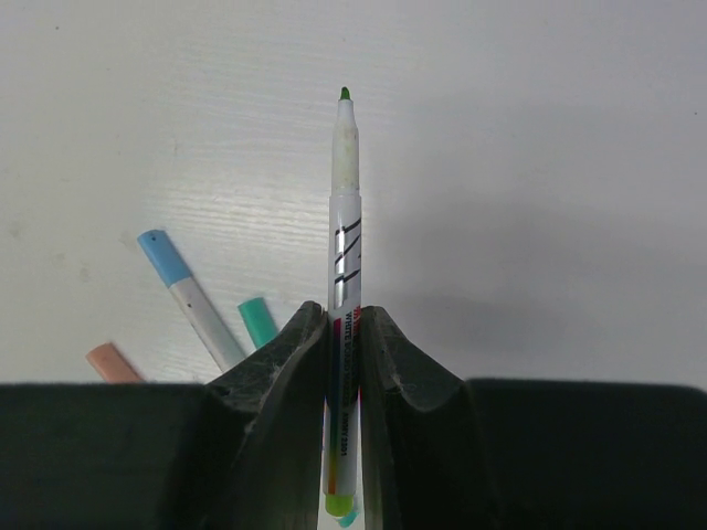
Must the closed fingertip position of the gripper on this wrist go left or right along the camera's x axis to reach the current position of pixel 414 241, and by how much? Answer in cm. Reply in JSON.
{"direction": "right", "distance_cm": 3.4}

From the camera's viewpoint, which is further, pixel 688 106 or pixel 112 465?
pixel 688 106

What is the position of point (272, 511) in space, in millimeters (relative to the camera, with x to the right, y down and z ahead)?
(-11, 35, 60)

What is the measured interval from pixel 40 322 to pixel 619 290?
0.30m

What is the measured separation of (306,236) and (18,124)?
0.17 meters

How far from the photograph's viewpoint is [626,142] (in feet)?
0.66

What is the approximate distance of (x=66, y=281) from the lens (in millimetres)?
231

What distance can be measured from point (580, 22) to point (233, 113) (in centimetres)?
17.2

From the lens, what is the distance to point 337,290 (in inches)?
5.10

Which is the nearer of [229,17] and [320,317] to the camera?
[320,317]

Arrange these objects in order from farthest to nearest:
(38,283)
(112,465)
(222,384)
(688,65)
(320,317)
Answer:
1. (38,283)
2. (688,65)
3. (320,317)
4. (222,384)
5. (112,465)

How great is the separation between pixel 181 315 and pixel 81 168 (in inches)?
3.73

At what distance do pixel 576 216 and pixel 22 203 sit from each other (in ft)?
0.94

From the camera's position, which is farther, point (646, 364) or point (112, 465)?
point (646, 364)

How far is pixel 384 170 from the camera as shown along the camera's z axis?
0.21m

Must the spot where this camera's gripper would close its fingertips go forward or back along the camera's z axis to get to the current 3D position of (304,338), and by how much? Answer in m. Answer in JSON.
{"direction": "back", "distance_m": 0.043}

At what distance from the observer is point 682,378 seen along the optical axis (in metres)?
0.20

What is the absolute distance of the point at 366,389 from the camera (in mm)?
102

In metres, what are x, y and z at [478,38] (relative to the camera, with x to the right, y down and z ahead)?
(0.061, -0.107, 0.206)

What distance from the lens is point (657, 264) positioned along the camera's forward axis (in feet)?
0.67

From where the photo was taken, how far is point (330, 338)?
12.9 centimetres

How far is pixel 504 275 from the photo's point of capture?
0.689 ft

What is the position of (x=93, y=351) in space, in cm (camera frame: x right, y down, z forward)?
(-13.6, 4.8, 22.8)

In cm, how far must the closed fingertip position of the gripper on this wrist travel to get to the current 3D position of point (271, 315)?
8.2

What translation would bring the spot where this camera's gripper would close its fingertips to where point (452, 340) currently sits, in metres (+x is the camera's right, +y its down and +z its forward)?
(0.053, 0.020, 0.064)

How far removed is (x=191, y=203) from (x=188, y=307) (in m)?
0.05

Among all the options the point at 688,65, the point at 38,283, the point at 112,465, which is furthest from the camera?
the point at 38,283
